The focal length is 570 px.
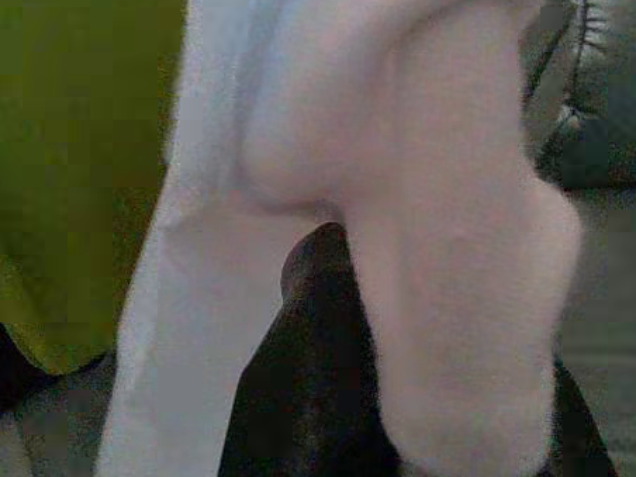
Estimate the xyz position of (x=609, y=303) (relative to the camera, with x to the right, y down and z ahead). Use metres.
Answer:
(0.202, 0.045, 0.386)

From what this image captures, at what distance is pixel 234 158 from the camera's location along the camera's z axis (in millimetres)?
70

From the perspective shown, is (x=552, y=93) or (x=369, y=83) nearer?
(x=369, y=83)

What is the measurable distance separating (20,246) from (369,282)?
40.1 centimetres

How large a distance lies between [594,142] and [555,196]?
39.8cm

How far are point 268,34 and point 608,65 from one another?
41.3 cm

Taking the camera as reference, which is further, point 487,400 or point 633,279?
point 633,279

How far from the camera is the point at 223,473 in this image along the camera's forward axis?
2.47 inches

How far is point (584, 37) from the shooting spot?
16.72 inches

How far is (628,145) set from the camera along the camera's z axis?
0.40m

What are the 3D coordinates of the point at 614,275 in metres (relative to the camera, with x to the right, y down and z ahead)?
(0.211, 0.026, 0.395)

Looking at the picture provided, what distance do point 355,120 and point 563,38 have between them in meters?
0.49

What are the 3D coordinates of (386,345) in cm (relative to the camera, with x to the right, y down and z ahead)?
(0.7, 1.1, 5.9)

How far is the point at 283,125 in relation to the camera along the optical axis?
6.0 cm

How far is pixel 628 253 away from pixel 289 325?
1.322ft

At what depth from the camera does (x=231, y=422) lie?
66 mm

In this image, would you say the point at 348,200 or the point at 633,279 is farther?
the point at 633,279

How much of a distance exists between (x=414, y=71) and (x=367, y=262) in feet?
0.07

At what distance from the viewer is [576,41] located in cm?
44.0

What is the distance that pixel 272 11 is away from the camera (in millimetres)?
59

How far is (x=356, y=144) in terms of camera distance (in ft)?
0.20
